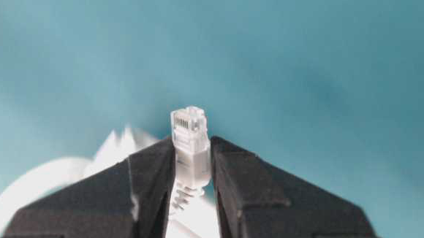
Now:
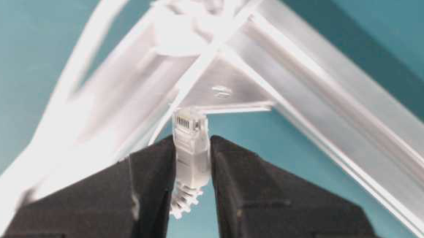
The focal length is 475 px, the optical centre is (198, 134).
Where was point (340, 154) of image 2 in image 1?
out of view
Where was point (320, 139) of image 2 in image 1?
out of view
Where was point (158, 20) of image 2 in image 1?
hidden
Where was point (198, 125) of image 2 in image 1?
moved
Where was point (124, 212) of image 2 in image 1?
on the gripper
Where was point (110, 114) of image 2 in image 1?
out of view
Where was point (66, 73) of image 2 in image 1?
out of view
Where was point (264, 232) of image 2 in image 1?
on the gripper
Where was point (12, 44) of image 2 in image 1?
out of view
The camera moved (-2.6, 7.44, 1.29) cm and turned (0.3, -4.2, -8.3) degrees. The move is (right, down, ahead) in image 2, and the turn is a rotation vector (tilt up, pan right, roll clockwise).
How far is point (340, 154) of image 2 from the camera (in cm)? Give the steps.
In image 1: out of view, so can't triangulate
Estimated depth: about 17.5 cm
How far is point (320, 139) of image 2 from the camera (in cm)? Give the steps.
In image 1: out of view, so can't triangulate
Estimated depth: about 17.8 cm
